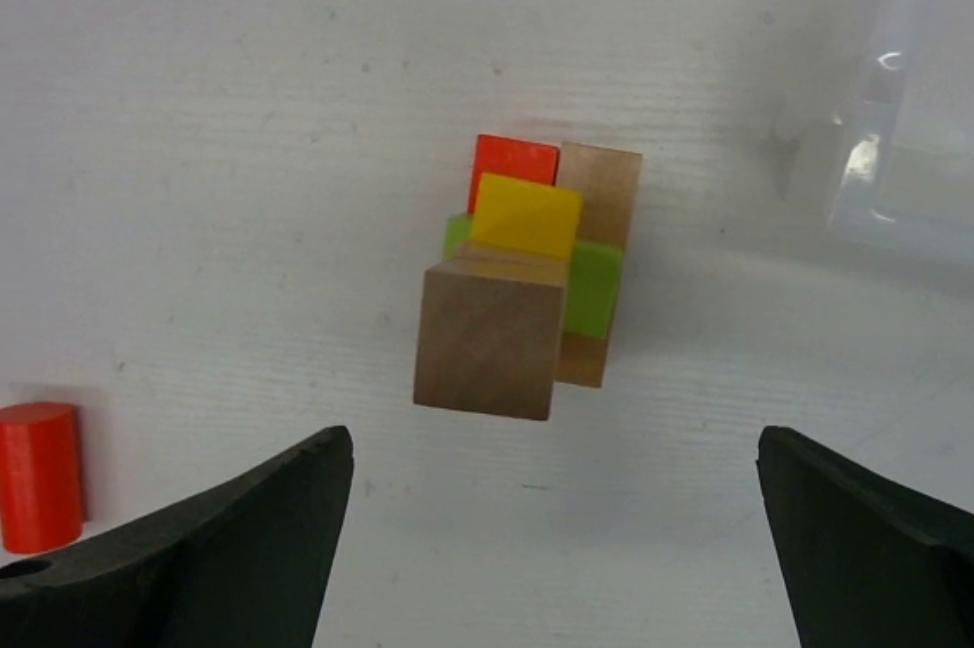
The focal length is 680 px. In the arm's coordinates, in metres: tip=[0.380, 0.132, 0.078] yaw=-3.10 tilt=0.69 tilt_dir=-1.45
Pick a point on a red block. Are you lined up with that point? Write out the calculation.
Red block: pixel (500, 155)
Going straight down, the gripper lands at: (574, 363)
Offset right in the image ≈ -0.023 m
Offset up in the image ≈ 0.064 m
Image right, in the arm's axes = (cos(yaw), sin(yaw)) = (cos(-3.10), sin(-3.10)) = (-0.999, -0.042)
Image up, in the arm's axes = (-sin(yaw), cos(yaw)) = (0.042, -0.999)
Move = offset right * image right + offset up * image up = -0.023 * (-0.999, -0.042) + 0.064 * (0.042, -0.999) = (0.026, -0.063) m
New position = tip + move = (0.380, 0.132) + (0.026, -0.063) = (0.406, 0.069) m
Distance to move = sqrt(0.026^2 + (-0.063)^2) = 0.068 m
Lined up (within 0.02 m)? 0.068 >= 0.02, so no
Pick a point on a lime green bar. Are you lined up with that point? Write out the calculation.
Lime green bar: pixel (595, 262)
Going straight down, the gripper lands at: (574, 363)
Offset right in the image ≈ 0.006 m
Offset up in the image ≈ 0.033 m
Image right, in the arm's axes = (cos(yaw), sin(yaw)) = (cos(-3.10), sin(-3.10)) = (-0.999, -0.042)
Image up, in the arm's axes = (-sin(yaw), cos(yaw)) = (0.042, -0.999)
Move = offset right * image right + offset up * image up = 0.006 * (-0.999, -0.042) + 0.033 * (0.042, -0.999) = (-0.005, -0.033) m
New position = tip + move = (0.380, 0.132) + (-0.005, -0.033) = (0.375, 0.099) m
Distance to move = sqrt((-0.005)^2 + (-0.033)^2) = 0.033 m
Lined up (within 0.02 m)? 0.033 >= 0.02, so no
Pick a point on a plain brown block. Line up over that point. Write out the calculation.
Plain brown block: pixel (492, 311)
Going straight down, the gripper lands at: (574, 363)
Offset right in the image ≈ -0.011 m
Offset up in the image ≈ 0.028 m
Image right, in the arm's axes = (cos(yaw), sin(yaw)) = (cos(-3.10), sin(-3.10)) = (-0.999, -0.042)
Image up, in the arm's axes = (-sin(yaw), cos(yaw)) = (0.042, -0.999)
Move = offset right * image right + offset up * image up = -0.011 * (-0.999, -0.042) + 0.028 * (0.042, -0.999) = (0.012, -0.028) m
New position = tip + move = (0.380, 0.132) + (0.012, -0.028) = (0.392, 0.104) m
Distance to move = sqrt(0.012^2 + (-0.028)^2) = 0.030 m
Lined up already (within 0.02 m)? 0.030 >= 0.02, so no
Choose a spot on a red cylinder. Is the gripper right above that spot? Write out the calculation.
Red cylinder: pixel (40, 448)
Going straight down, the gripper lands at: (574, 363)
Offset right in the image ≈ -0.192 m
Offset up in the image ≈ -0.035 m
Image right, in the arm's axes = (cos(yaw), sin(yaw)) = (cos(-3.10), sin(-3.10)) = (-0.999, -0.042)
Image up, in the arm's axes = (-sin(yaw), cos(yaw)) = (0.042, -0.999)
Move = offset right * image right + offset up * image up = -0.192 * (-0.999, -0.042) + (-0.035) * (0.042, -0.999) = (0.190, 0.043) m
New position = tip + move = (0.380, 0.132) + (0.190, 0.043) = (0.570, 0.175) m
Distance to move = sqrt(0.190^2 + 0.043^2) = 0.195 m
Lined up (within 0.02 m)? 0.195 >= 0.02, so no
